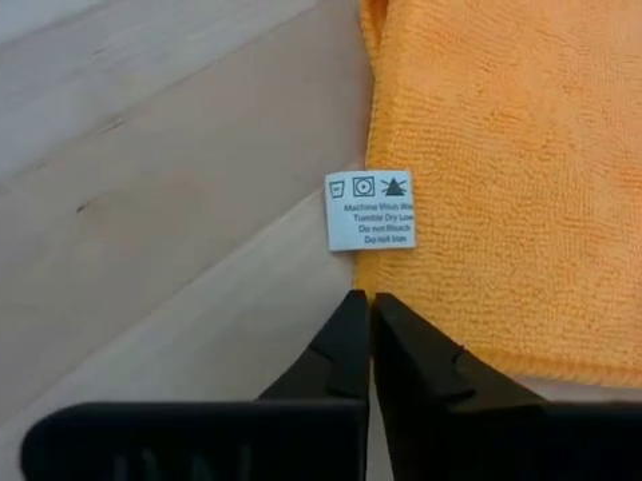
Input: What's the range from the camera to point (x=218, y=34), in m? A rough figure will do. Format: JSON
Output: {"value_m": 0.11}
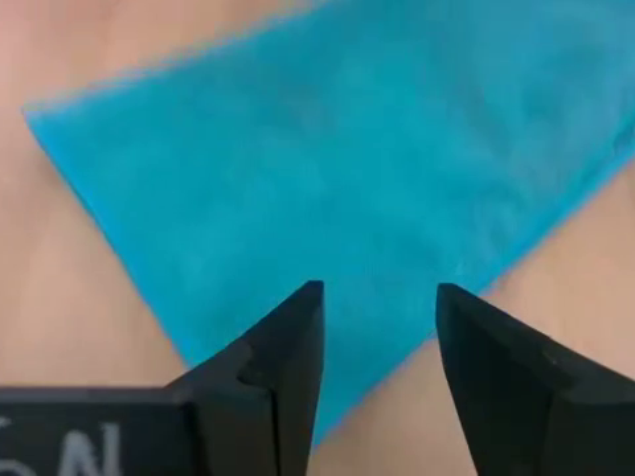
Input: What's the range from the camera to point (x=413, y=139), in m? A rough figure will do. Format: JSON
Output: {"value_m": 0.18}
